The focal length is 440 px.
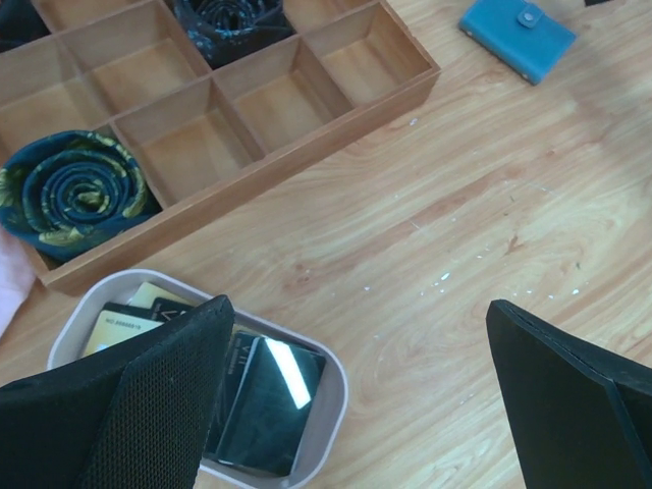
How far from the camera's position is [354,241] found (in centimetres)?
37.6

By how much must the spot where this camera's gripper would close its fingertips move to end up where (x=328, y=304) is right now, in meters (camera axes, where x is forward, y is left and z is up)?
(0.210, 0.009, -0.028)

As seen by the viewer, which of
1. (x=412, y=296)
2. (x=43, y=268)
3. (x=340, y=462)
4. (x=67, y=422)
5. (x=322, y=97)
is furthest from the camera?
(x=322, y=97)

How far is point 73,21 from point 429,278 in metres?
0.382

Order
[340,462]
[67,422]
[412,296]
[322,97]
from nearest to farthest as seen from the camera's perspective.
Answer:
[67,422] < [340,462] < [412,296] < [322,97]

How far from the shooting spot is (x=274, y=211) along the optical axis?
0.377 m

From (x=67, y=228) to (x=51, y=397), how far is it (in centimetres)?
24.7

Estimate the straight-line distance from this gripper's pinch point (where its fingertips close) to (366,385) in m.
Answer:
0.215

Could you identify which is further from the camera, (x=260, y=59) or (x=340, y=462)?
(x=260, y=59)

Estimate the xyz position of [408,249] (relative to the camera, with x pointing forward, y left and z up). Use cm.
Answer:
(37.9, -7.2, -0.4)

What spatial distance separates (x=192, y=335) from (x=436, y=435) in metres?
0.281

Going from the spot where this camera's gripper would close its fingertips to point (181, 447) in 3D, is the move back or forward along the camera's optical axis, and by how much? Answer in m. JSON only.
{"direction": "back", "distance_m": 0.037}

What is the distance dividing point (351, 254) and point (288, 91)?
162mm

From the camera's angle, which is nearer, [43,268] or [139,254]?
[43,268]

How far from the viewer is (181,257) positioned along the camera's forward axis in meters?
0.358

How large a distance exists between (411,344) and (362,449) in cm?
8.9

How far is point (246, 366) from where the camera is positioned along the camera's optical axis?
31.4 cm

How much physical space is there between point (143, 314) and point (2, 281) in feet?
0.302

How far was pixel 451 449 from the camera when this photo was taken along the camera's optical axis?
335 millimetres

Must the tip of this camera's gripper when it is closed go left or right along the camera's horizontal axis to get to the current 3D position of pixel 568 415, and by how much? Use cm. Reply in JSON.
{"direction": "right", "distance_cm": 3.9}

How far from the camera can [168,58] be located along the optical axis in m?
0.402

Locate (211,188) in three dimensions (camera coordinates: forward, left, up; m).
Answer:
(0.326, 0.082, 0.040)

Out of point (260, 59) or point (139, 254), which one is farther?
point (260, 59)

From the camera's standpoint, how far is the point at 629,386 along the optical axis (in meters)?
0.069

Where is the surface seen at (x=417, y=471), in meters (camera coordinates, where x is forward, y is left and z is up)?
(0.328, -0.070, -0.173)

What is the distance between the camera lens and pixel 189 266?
357 mm

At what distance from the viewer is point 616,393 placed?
0.229ft
